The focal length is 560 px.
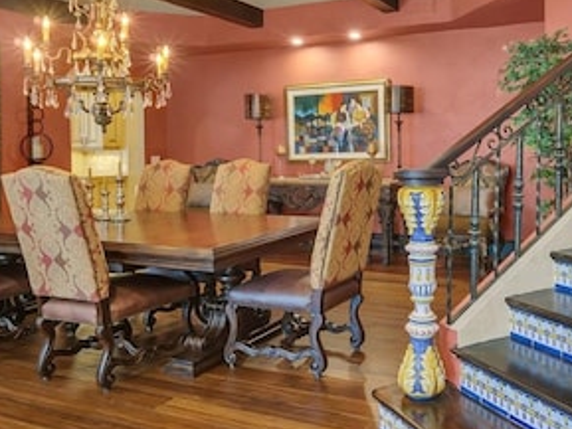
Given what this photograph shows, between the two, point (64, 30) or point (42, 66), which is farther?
point (64, 30)

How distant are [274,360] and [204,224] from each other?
0.99 metres

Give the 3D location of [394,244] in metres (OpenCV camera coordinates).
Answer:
(1.17, 0.31, 5.84)

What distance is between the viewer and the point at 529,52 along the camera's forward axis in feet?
10.5

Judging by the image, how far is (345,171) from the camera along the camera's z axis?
8.89ft

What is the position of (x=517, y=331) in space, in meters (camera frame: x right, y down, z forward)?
(0.94, 0.48, 2.18)

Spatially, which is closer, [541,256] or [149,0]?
[541,256]

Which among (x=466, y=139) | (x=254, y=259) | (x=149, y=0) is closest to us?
(x=466, y=139)

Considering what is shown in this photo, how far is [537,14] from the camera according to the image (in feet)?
16.0

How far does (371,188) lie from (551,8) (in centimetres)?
208

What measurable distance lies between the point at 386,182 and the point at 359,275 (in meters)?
2.80

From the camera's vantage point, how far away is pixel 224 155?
7763mm

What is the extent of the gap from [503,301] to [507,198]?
133 inches

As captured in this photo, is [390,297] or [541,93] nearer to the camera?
[541,93]

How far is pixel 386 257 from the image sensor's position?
5.55 m

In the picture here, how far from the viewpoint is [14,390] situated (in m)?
3.18

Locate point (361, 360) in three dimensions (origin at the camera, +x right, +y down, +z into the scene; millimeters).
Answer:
(431, 783, 3108)

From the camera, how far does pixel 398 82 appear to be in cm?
620

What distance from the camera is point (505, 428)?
187 cm

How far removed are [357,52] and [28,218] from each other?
4.46m

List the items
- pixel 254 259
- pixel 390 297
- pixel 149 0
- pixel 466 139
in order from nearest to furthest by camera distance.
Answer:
pixel 466 139
pixel 254 259
pixel 390 297
pixel 149 0

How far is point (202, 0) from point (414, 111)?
2.49 metres

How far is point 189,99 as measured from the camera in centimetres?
797
